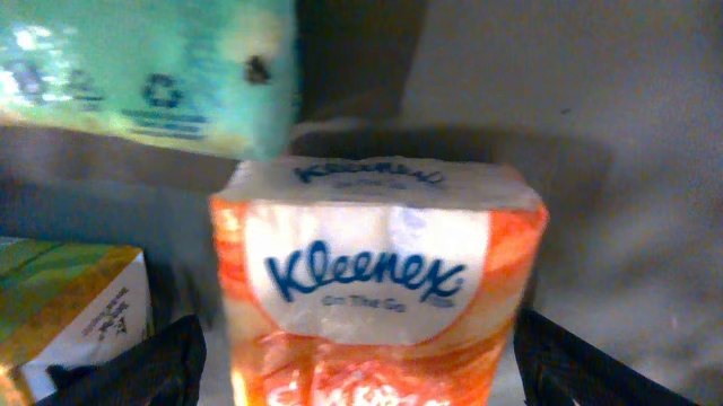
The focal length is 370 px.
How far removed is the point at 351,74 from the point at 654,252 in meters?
0.09

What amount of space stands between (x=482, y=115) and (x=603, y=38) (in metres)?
0.03

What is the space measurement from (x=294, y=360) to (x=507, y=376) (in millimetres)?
67

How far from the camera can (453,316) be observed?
6.9 centimetres

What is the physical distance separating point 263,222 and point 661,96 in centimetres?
8.7

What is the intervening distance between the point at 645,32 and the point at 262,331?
97mm

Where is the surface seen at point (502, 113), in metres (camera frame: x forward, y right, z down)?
(0.080, 0.031, -0.020)

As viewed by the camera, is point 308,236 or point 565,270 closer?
point 308,236

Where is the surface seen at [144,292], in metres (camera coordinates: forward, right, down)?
(0.095, -0.057, 0.023)

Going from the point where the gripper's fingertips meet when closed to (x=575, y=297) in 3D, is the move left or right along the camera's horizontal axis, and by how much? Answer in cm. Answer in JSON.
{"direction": "right", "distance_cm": 5.7}

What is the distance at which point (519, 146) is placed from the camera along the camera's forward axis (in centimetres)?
8.2

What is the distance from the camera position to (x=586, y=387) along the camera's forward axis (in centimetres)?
6.6

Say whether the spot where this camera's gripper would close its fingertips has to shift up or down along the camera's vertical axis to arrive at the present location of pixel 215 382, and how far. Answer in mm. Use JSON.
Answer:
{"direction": "down", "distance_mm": 20}

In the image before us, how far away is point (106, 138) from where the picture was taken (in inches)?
3.32

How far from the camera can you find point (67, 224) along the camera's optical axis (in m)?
0.09

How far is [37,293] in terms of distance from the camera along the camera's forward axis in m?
0.08

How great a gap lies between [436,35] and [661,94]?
5.0cm

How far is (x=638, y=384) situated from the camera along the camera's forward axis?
2.47 inches

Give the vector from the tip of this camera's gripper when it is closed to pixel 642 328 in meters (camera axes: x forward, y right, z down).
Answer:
(0.004, 0.077, 0.000)

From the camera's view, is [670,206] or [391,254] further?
[670,206]

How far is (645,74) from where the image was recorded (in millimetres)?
76

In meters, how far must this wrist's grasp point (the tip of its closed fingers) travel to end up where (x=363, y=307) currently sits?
0.03

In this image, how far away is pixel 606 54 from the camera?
0.07 m

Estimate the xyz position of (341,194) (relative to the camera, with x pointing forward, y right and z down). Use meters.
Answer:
(0.065, -0.004, -0.002)
